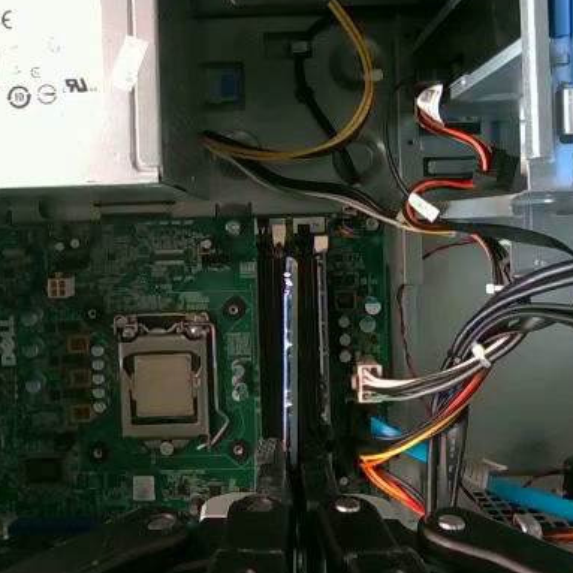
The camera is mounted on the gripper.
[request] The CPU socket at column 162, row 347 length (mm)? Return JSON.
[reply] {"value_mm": 66}
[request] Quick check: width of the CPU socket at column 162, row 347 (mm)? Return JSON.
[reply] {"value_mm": 45}
